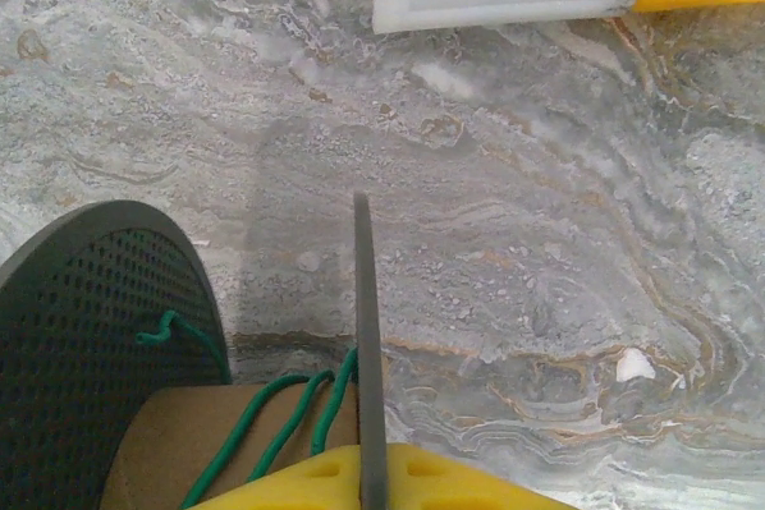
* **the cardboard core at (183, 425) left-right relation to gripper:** left
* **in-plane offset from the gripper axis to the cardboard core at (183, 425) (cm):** 6 to the left; 3 down
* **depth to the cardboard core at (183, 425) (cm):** 15
